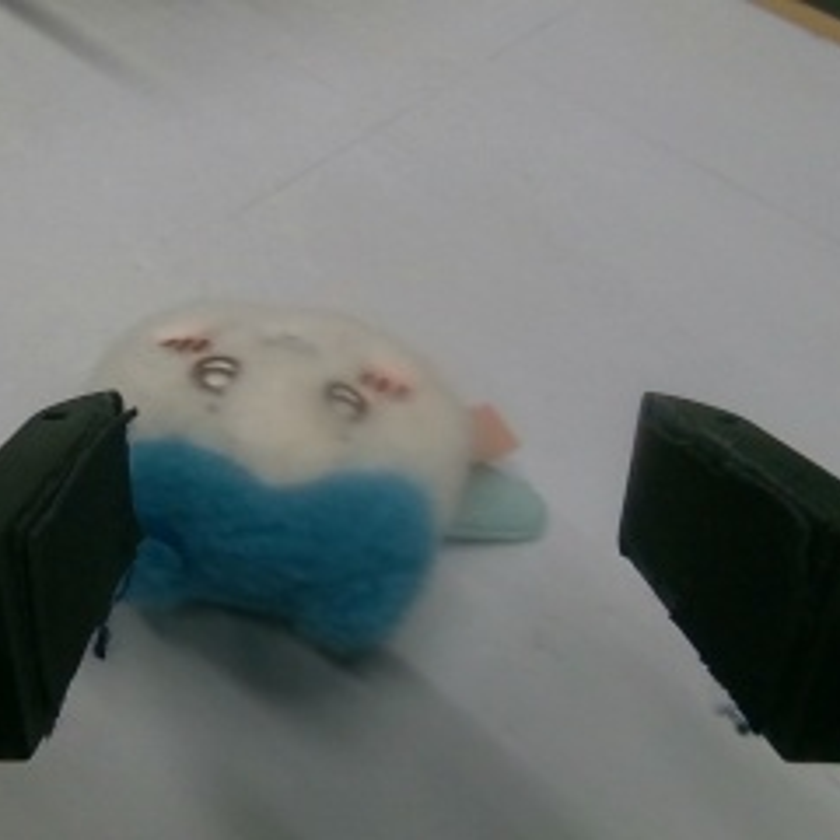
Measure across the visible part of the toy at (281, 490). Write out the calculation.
True size ≈ 5.3 cm
Endpoints: (250, 610), (329, 312)
Apparent size = √((329 − 250)² + (610 − 312)²) = 308 px
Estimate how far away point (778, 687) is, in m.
0.074
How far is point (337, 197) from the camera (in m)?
0.203
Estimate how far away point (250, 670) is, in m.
0.126
